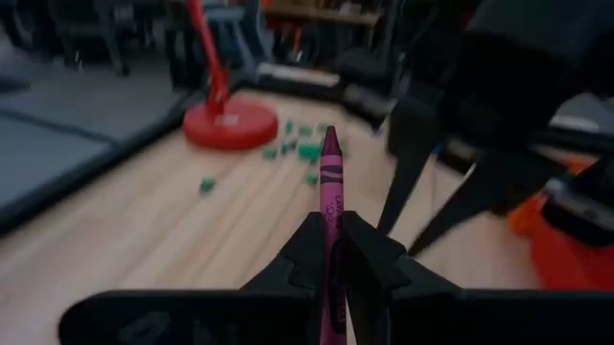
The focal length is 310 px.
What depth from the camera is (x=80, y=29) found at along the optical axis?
10.116 feet

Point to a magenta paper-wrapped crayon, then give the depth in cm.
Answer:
[331,205], 10.7 cm

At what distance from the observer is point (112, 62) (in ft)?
10.429

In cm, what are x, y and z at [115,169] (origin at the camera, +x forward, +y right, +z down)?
(38.9, -24.4, -0.8)

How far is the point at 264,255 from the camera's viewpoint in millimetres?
295

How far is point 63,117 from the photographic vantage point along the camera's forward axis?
2.295m

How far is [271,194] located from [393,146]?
0.201m

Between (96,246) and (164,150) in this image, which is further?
(164,150)

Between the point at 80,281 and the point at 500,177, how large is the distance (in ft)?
1.038

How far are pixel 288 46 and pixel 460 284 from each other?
2.478 m

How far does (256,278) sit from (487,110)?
6.38 inches

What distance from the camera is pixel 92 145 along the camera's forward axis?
201.9 centimetres

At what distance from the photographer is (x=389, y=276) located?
0.064m

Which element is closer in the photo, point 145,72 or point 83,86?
point 83,86

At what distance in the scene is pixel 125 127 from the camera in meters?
2.242

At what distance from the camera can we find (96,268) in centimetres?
26.8

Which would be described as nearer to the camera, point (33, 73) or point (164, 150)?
point (164, 150)

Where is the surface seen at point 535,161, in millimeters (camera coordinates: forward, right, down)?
(156, 115, -7)
